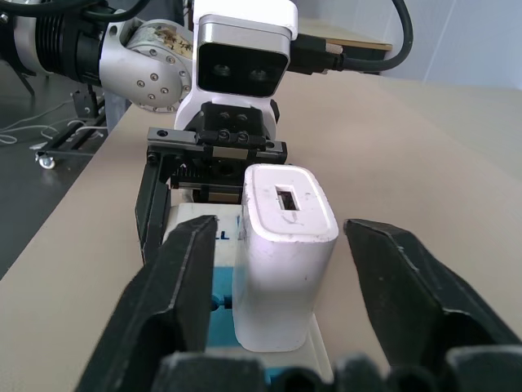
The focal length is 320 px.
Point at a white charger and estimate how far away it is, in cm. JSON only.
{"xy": [281, 254], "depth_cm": 8.3}
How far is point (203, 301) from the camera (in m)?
0.09
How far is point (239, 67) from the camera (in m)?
0.15
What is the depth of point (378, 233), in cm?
8.7
